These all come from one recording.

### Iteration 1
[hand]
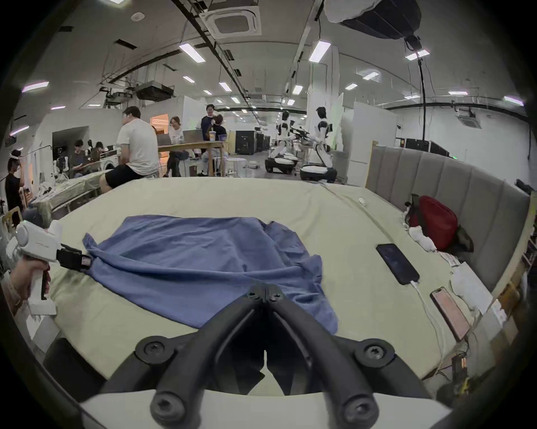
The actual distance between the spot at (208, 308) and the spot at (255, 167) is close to 423.7 centimeters.
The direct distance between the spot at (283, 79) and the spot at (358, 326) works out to 849.9 centimeters.
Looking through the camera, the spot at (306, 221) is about 53.8 centimeters away.

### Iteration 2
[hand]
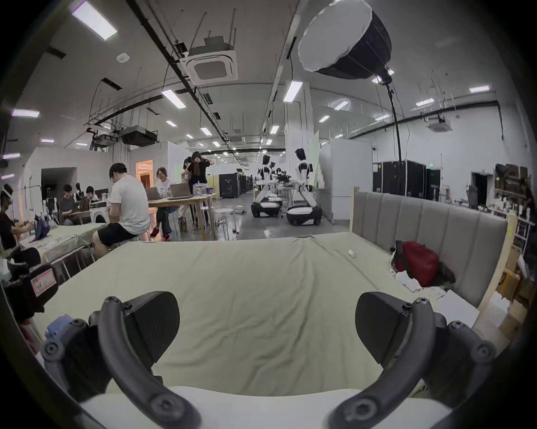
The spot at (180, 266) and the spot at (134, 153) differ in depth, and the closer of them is the spot at (180, 266).
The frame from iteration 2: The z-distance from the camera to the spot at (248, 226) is 327.9 centimeters.
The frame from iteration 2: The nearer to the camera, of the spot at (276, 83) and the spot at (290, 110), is the spot at (276, 83).
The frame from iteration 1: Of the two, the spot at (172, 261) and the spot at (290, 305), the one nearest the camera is the spot at (290, 305).
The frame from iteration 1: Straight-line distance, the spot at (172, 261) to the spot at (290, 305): 32.9 centimeters.
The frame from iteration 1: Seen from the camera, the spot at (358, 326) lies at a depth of 19.9 centimeters.
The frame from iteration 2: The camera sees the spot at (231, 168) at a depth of 781.5 centimeters.
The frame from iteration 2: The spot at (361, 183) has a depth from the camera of 293.8 centimeters.
